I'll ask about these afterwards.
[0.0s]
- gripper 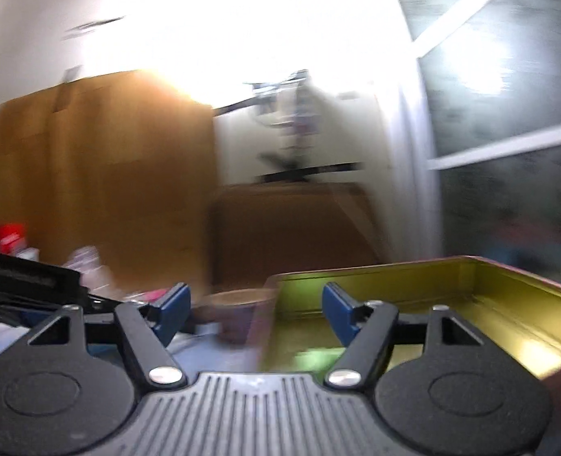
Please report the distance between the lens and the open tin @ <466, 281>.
Approx. 15.5 inches
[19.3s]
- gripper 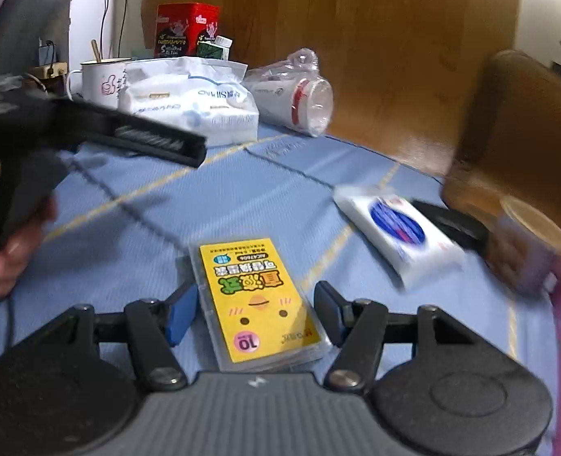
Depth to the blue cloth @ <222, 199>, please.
Approx. 9.5 inches
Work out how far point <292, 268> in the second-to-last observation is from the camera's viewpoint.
Approx. 23.5 inches
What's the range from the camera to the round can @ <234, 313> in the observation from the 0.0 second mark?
Approx. 14.0 inches
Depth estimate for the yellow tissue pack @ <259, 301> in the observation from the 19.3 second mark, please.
Approx. 5.0 inches
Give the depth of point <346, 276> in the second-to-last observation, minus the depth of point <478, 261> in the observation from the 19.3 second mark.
6.9 inches
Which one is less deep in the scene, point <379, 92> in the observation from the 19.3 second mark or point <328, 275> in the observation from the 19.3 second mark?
Point <328, 275> in the observation from the 19.3 second mark
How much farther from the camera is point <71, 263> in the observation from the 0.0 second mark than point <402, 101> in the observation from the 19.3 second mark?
4.8 inches
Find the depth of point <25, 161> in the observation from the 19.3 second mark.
Approx. 4.1 inches
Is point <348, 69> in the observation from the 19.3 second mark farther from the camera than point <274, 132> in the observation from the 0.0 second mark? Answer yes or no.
No
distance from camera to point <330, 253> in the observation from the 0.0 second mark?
Approx. 23.7 inches
